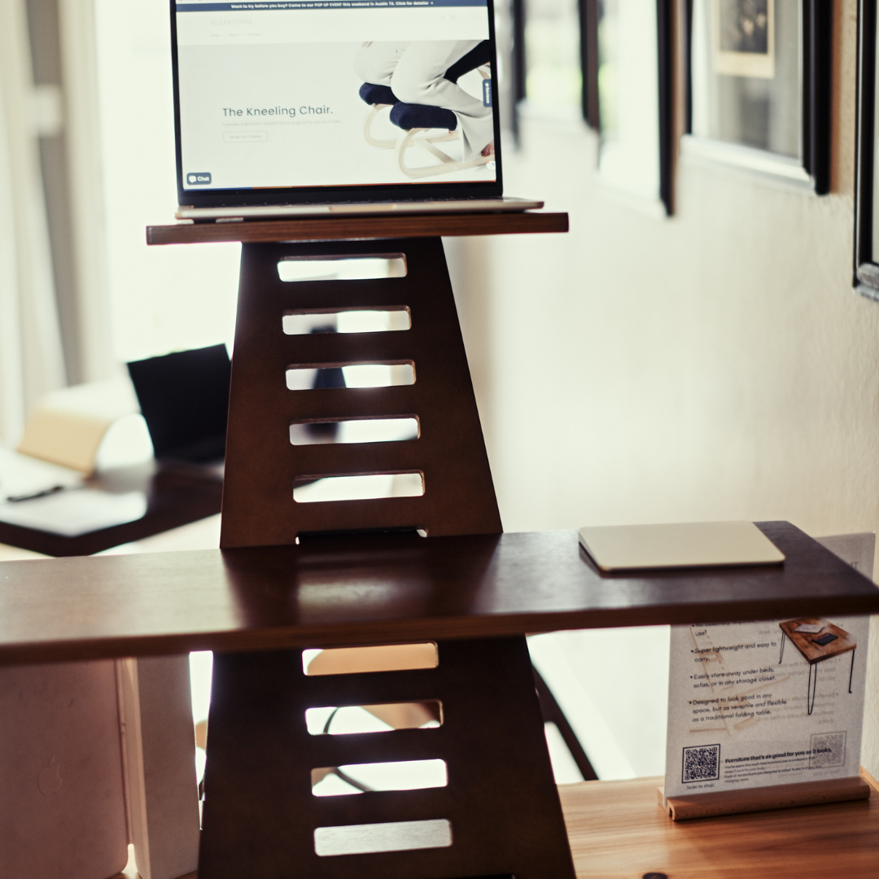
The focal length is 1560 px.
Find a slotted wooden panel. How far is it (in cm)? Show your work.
Pixel: (421, 399)
Edge pixels: (326, 243), (371, 528)
Size in pixels = sqrt((371 - 326)**2 + (528 - 243)**2) = 289 px
Physical size ~ 27.6 cm
Distance from the camera = focal length * physical size / size in pixels = 1560 * 27.6 / 289 = 149.0 cm
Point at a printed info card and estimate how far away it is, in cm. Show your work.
Pixel: (765, 702)
Edge pixels: (668, 739), (865, 666)
Size in pixels = sqrt((865 - 668)**2 + (739 - 666)**2) = 210 px
Physical size ~ 21.1 cm
Distance from the camera = focal length * physical size / size in pixels = 1560 * 21.1 / 210 = 156.7 cm
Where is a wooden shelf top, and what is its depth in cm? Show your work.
Pixel: (361, 229)
Edge pixels: (146, 235), (565, 221)
Size in pixels = sqrt((565 - 146)**2 + (235 - 221)**2) = 419 px
Physical size ~ 36.0 cm
Distance from the camera = focal length * physical size / size in pixels = 1560 * 36.0 / 419 = 134.0 cm
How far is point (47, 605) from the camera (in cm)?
127.6
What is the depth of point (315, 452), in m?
1.479
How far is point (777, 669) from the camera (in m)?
1.560
